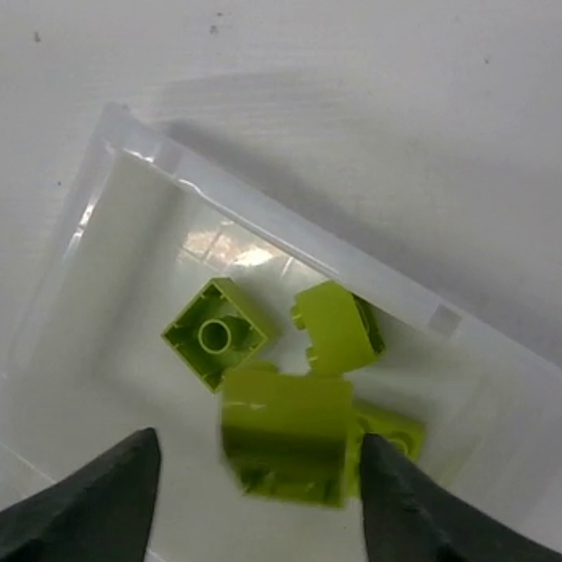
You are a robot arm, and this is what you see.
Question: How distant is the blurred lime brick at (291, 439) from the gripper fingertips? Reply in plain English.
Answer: The straight-line distance between the gripper tips and the blurred lime brick at (291, 439) is 2.3 cm.

